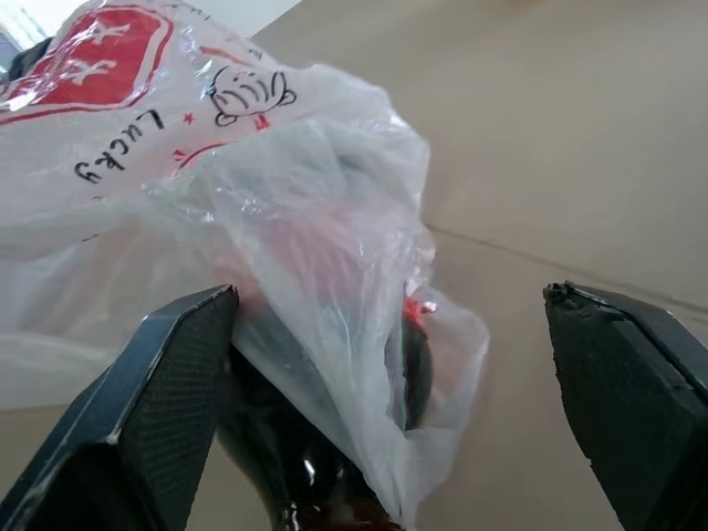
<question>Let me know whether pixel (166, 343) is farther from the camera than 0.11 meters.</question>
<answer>No.</answer>
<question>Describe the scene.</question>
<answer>A translucent white plastic bag with red and black printing is crumpled over a dark, glossy object. Two black gripper fingers reach in from the lower left and right. Behind them is a plain beige surface with a thin seam.</answer>
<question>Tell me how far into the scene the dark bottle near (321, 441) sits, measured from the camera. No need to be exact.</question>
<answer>The camera is 0.09 meters from the dark bottle near (321, 441).</answer>
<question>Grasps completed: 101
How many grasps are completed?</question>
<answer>101 grasps have been completed.</answer>
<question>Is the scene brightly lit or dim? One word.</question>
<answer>Bright</answer>
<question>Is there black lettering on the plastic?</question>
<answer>Yes, there is black lettering printed on it.</answer>
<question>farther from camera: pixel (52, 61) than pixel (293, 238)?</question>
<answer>Yes.</answer>
